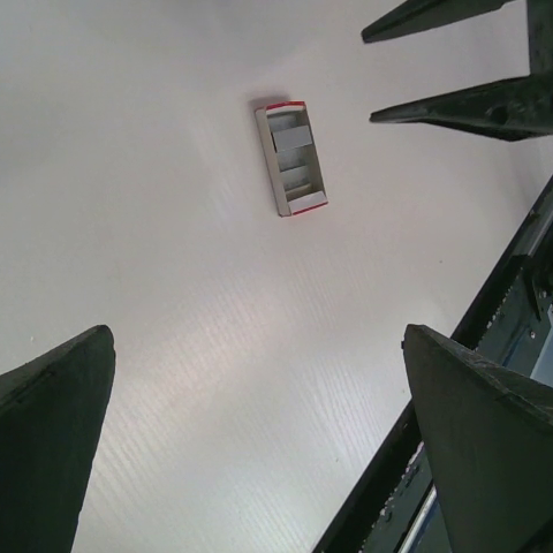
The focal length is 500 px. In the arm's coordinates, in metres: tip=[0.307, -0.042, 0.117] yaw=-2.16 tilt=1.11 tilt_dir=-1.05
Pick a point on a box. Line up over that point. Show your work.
Box: at (290, 174)
Spot straight below the gripper: (101, 326)
Gap right in the picture ~ 0.125 m
Gap up in the picture ~ 0.093 m
Picture right, in the arm's axes = (cos(yaw), sin(yaw)) = (cos(-2.16), sin(-2.16)) = (-0.556, -0.831)
Picture up, in the arm's axes = (-sin(yaw), cos(yaw)) = (0.831, -0.556)
Move = gap right * picture right + gap up * picture up = 0.125 * (-0.556, -0.831) + 0.093 * (0.831, -0.556) = (0.008, -0.156) m
New position = tip + move = (0.307, -0.042) + (0.008, -0.156) = (0.315, -0.198) m
Length of the move = sqrt(0.008**2 + (-0.156)**2) = 0.156 m
Lined up before moving (within 0.02 m)? 0.156 >= 0.02, so no
